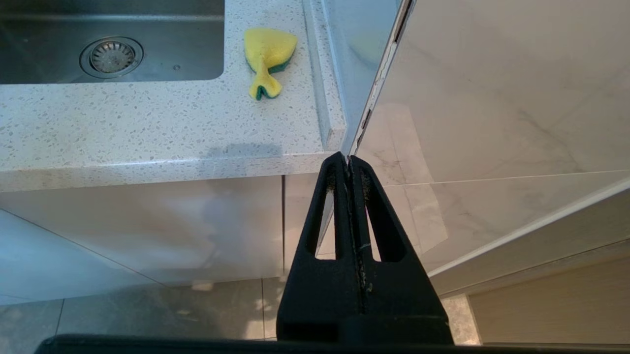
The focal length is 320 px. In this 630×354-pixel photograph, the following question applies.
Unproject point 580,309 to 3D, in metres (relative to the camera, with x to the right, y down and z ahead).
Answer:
(0.618, 0.306, 0.752)

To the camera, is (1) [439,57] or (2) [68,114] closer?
(1) [439,57]

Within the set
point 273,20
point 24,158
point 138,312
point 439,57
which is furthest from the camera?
point 138,312

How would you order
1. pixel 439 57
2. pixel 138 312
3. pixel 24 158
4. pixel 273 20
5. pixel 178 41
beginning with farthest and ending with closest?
pixel 138 312 > pixel 178 41 > pixel 273 20 > pixel 24 158 > pixel 439 57

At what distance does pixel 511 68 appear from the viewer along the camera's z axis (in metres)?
0.21

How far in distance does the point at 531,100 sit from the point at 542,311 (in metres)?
0.88

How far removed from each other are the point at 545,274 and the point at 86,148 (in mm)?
984

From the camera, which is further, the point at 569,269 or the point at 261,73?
the point at 569,269

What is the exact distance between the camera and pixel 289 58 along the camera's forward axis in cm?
35.0

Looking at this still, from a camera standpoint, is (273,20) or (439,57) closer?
(439,57)

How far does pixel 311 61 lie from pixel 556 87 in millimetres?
227

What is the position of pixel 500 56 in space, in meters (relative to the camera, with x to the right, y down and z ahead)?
(0.114, -0.077, 0.198)

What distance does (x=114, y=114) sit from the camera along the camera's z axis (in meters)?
0.31

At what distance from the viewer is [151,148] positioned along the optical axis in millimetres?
300

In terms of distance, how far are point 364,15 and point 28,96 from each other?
1.085 feet

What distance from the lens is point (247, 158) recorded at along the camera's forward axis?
1.011ft

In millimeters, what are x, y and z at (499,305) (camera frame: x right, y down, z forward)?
(593, 409, 1040)

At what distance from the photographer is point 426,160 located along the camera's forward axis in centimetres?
31.5

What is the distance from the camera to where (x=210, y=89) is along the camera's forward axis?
33.7cm

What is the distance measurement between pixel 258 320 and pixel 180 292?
0.935 feet

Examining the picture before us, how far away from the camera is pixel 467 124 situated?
10.41 inches

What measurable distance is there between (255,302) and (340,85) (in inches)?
39.03

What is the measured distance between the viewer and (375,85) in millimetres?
213
